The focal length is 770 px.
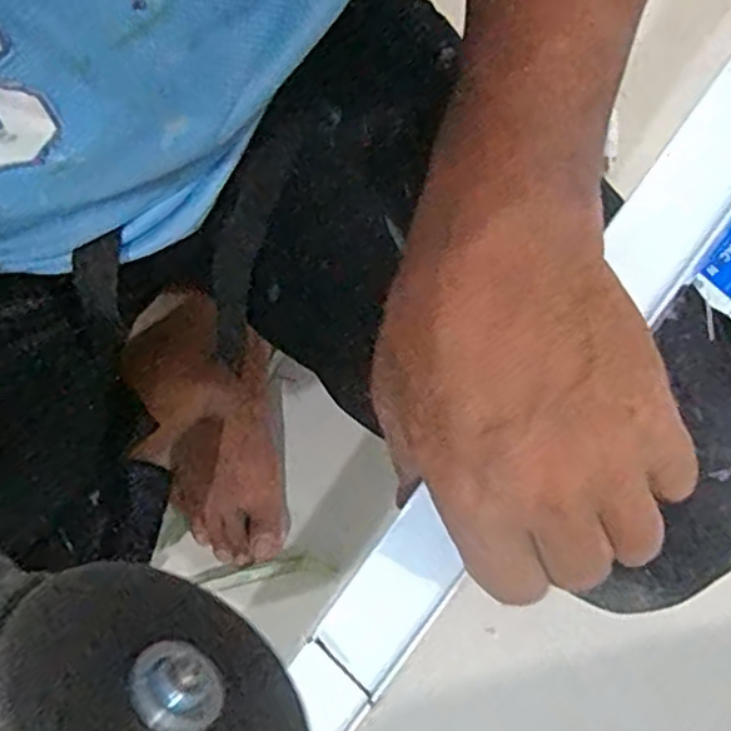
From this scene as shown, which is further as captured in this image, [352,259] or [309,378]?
[309,378]

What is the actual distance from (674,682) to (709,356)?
0.446m

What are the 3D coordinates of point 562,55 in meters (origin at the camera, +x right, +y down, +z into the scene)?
(0.064, -0.101, 0.243)

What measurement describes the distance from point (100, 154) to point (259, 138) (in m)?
0.137

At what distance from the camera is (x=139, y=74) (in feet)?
0.787

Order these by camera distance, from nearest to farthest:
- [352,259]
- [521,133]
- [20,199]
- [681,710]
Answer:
[521,133] < [20,199] < [352,259] < [681,710]

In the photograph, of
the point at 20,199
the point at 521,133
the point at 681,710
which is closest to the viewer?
the point at 521,133

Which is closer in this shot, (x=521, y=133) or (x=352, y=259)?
(x=521, y=133)

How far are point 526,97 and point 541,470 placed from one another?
0.394 feet

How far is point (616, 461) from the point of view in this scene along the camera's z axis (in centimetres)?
24.8

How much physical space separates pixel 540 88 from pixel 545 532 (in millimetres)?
146

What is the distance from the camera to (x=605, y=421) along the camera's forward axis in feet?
0.803

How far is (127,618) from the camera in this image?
0.819ft

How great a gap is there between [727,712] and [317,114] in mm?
613

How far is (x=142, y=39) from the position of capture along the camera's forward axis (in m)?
0.228

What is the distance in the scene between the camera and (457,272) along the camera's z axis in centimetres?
24.7

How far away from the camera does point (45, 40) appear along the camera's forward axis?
21.4 cm

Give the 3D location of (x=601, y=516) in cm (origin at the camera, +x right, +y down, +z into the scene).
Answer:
(8.0, 5.0, 25.9)

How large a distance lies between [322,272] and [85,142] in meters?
0.160

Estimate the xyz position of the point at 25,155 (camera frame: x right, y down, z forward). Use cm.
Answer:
(-11.6, -7.3, 26.3)

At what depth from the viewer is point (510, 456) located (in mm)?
246

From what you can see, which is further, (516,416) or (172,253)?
(172,253)

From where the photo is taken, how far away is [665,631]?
2.249 ft
